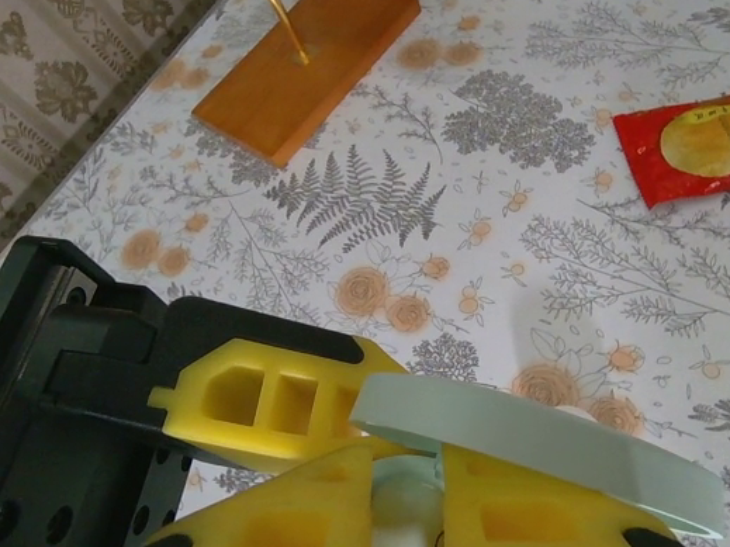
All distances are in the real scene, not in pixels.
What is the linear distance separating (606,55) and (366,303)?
283mm

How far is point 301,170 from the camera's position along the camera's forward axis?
479 millimetres

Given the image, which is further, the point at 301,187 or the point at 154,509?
the point at 301,187

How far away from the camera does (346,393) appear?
0.11m

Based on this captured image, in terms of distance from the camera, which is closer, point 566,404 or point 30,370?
point 30,370

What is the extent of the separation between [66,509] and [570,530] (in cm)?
9.4

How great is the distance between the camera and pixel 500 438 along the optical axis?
75 millimetres

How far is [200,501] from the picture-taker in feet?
1.23

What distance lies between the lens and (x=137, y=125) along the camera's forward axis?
1.892 ft

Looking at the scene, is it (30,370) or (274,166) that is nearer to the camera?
(30,370)

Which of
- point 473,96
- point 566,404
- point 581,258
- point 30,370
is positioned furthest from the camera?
point 473,96

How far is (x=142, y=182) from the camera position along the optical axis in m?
0.54

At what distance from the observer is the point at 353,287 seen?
1.350 feet

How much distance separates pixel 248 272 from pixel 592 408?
0.28m

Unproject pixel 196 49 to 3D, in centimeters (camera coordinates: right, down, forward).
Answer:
(-18.5, -24.5, 60.6)

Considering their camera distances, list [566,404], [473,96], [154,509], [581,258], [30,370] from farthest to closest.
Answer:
[473,96], [581,258], [566,404], [154,509], [30,370]

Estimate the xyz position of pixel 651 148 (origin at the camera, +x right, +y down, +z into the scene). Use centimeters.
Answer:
(20.2, -8.8, 37.1)

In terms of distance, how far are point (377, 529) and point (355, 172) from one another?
388 mm

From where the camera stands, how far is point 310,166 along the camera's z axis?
47.9 cm

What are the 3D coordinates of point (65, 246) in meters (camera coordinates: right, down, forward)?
(-0.061, -0.005, 0.115)

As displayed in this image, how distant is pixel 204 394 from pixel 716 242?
35.6 centimetres

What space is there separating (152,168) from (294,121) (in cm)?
15.6

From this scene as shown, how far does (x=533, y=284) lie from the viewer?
369mm
